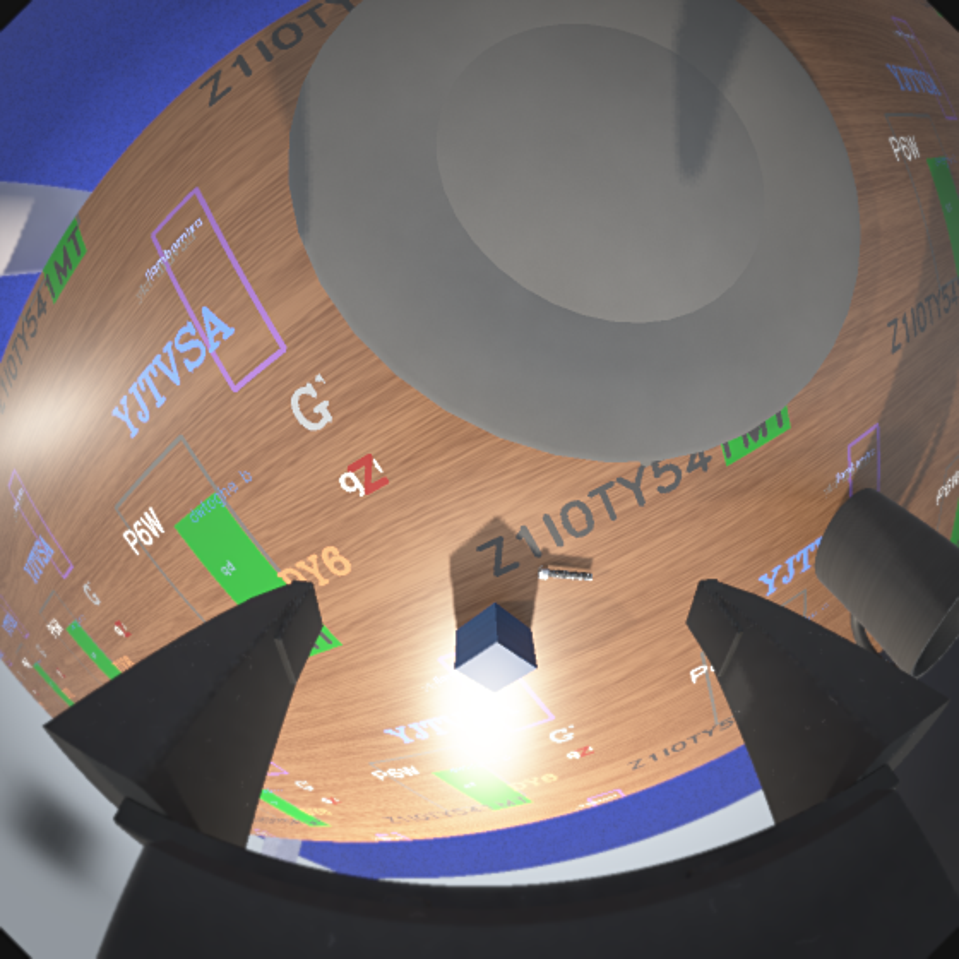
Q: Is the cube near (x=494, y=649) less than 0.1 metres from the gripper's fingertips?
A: yes
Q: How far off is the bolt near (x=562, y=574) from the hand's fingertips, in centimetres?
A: 7.9 centimetres from the fingertips.
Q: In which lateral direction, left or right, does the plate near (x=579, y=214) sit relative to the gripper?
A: Right for the plate near (x=579, y=214).
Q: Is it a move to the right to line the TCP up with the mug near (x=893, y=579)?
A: yes
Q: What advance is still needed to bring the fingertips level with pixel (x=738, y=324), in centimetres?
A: 5.6 centimetres.
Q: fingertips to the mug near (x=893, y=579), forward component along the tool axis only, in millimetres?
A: It's 12 millimetres.
